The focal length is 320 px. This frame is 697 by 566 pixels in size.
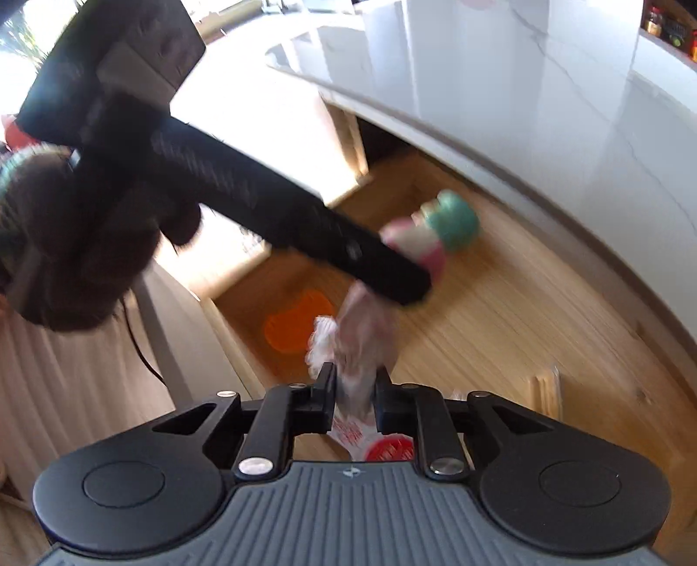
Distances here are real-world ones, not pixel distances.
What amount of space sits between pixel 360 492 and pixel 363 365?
72 millimetres

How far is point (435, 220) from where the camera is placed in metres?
0.12

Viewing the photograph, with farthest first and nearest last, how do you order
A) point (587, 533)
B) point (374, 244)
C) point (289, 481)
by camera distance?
1. point (374, 244)
2. point (289, 481)
3. point (587, 533)

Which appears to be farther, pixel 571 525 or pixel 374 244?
pixel 374 244

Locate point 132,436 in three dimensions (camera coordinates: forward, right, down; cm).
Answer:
(5.7, -5.1, 3.1)

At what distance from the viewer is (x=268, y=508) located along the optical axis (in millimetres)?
44

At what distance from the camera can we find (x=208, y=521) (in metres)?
0.04

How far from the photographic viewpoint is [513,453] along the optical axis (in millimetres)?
56

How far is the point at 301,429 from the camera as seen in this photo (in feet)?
0.30

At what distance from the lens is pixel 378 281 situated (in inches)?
4.33

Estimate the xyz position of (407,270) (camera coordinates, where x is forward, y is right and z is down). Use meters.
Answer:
(0.111, 0.018, -0.011)

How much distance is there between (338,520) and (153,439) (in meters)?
0.04

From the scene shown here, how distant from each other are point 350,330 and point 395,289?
2.5cm

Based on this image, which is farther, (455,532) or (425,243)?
(425,243)

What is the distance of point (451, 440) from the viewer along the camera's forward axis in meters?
0.07

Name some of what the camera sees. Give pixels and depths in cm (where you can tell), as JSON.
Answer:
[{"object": "toy", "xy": [436, 235], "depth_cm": 11.6}, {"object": "crumpled clear plastic bag", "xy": [362, 335]}]

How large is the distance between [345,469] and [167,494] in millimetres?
35

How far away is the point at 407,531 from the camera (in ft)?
0.13
